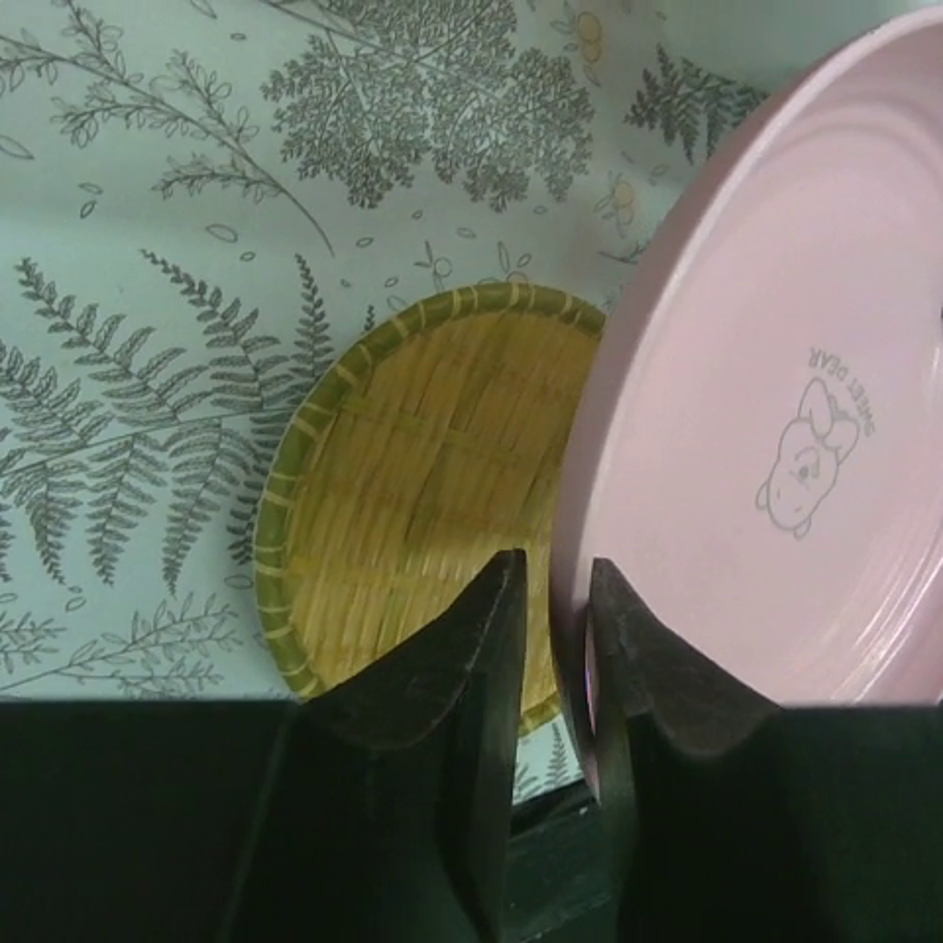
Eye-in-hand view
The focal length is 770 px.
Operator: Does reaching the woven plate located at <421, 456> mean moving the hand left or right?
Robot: left
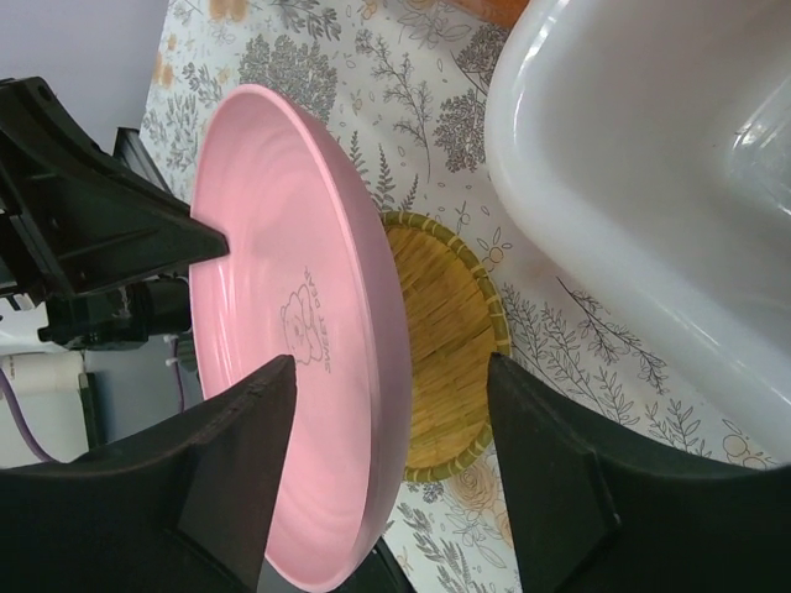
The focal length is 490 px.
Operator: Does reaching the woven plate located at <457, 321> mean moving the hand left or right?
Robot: right
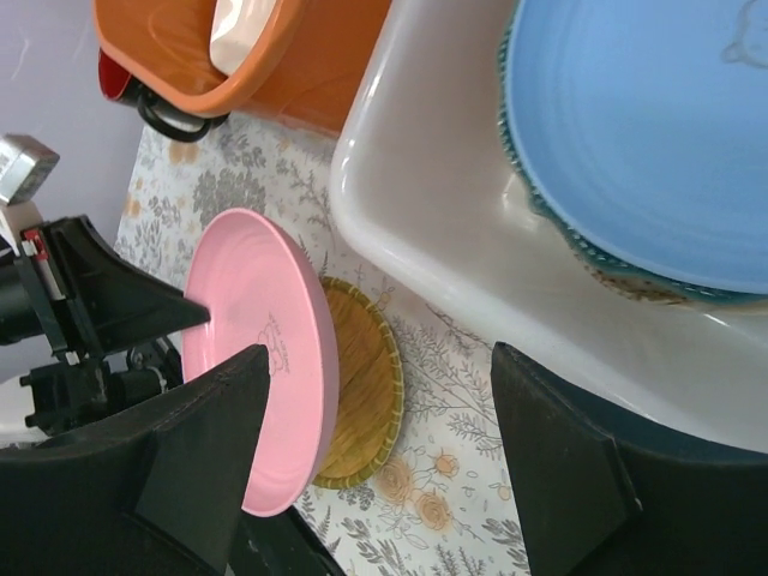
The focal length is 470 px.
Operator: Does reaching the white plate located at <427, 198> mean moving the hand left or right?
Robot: right
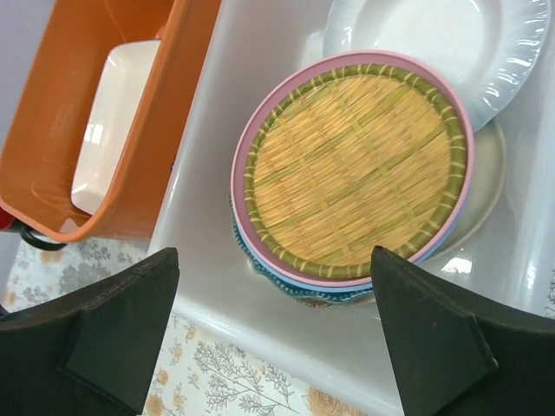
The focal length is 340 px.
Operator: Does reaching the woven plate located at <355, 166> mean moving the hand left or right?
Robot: right
